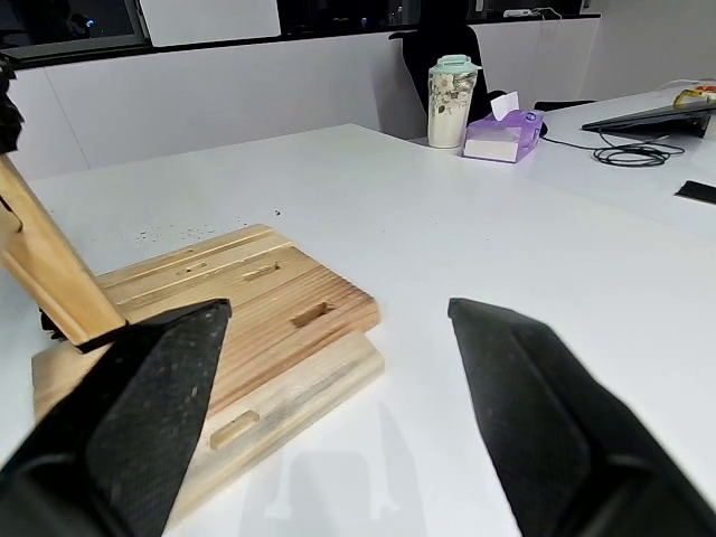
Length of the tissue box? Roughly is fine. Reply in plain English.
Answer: Somewhere around 131 millimeters.
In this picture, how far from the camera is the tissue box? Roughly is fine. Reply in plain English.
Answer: I'd estimate 580 millimeters.
